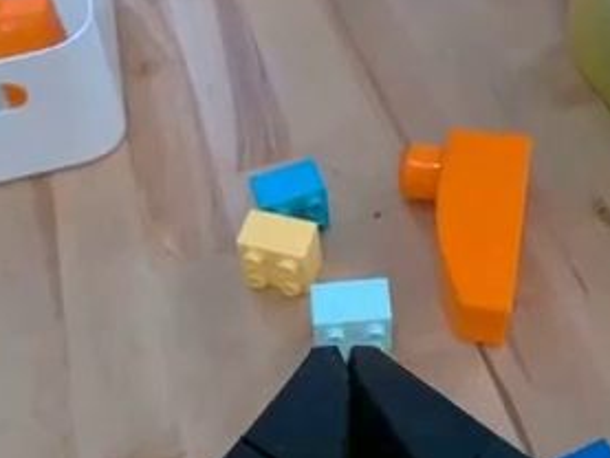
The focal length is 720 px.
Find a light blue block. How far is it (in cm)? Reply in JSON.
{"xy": [355, 313], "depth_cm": 28.6}
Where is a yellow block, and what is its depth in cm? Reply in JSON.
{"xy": [280, 252], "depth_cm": 30.8}
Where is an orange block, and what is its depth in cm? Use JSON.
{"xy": [478, 223], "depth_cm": 30.4}
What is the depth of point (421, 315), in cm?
31.8
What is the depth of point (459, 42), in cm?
41.3
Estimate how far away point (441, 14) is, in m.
0.430
